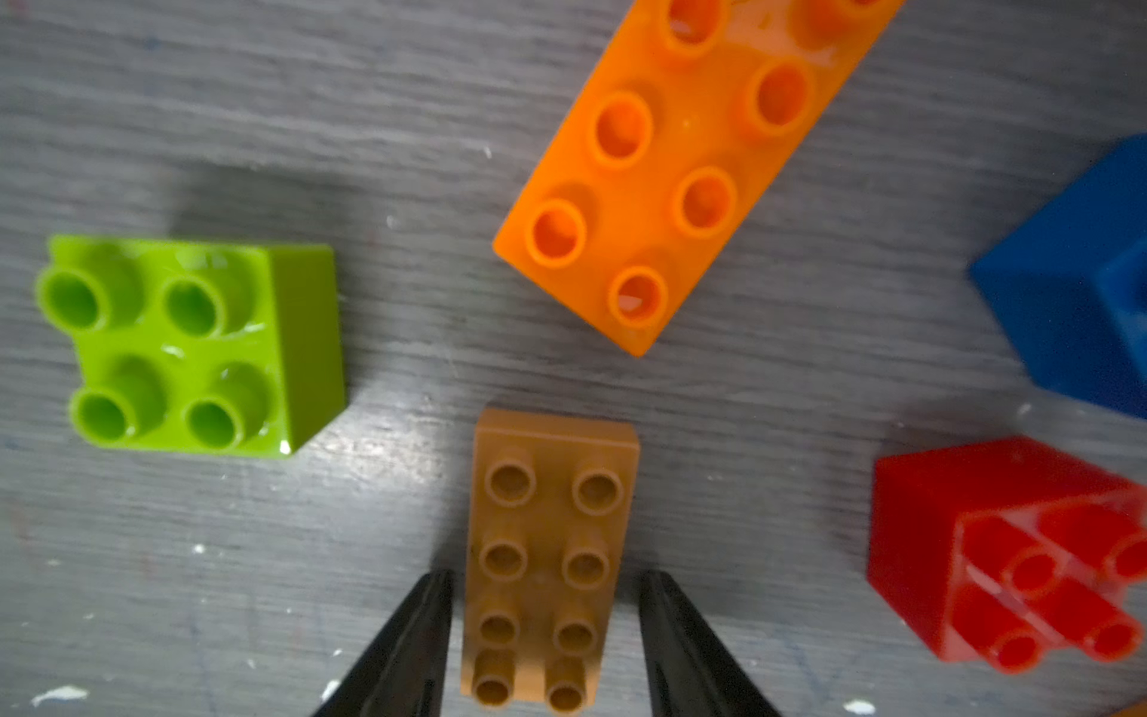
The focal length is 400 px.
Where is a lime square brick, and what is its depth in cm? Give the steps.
Location: (201, 330)
Edge pixels: (187, 452), (194, 242)
Size in the image = sqrt((194 - 187)^2 + (452 - 242)^2) = 210 px
Actual size ≈ 3.2 cm
Depth = focal length * actual size / size in the image = 400 * 3.2 / 210 = 6.1 cm
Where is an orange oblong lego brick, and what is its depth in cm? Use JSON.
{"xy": [711, 88], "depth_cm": 5.7}
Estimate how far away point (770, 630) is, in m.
0.097
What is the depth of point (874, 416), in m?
0.082
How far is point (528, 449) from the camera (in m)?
0.074
